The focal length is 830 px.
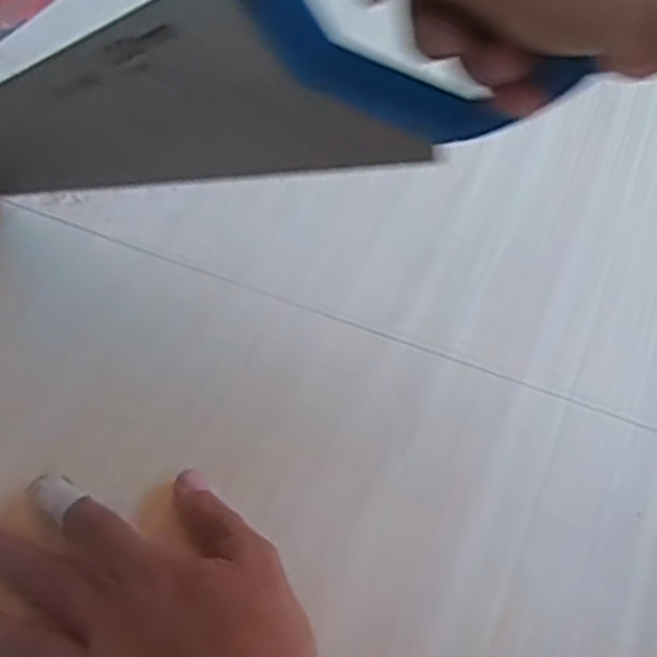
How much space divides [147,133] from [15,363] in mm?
172

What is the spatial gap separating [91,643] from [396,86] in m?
0.30

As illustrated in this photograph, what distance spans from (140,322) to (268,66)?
0.21 meters

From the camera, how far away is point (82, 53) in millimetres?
465

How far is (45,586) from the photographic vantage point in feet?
1.43

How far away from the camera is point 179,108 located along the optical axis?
1.536 feet

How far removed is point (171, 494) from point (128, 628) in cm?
7.9

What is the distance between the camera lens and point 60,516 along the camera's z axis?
1.485 feet

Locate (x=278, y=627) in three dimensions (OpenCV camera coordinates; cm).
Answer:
(-2.2, 13.6, 39.4)

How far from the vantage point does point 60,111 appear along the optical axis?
50.5cm

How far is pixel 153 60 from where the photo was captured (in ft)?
1.47

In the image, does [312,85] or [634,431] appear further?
[634,431]

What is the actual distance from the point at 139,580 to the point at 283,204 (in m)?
0.27

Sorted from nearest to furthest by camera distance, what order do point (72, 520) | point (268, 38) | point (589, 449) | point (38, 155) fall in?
point (268, 38)
point (72, 520)
point (589, 449)
point (38, 155)

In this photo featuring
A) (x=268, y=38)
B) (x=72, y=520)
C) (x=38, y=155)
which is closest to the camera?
(x=268, y=38)

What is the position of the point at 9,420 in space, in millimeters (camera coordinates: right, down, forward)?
(-192, 55, 529)

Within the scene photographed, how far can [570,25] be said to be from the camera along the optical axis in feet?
0.98

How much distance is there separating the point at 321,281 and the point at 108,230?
0.16 m

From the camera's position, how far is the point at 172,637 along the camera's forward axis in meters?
0.39

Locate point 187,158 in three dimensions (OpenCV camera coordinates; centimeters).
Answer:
(-8.3, -10.1, 49.5)

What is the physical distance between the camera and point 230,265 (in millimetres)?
576

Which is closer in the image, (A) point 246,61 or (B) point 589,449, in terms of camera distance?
(A) point 246,61
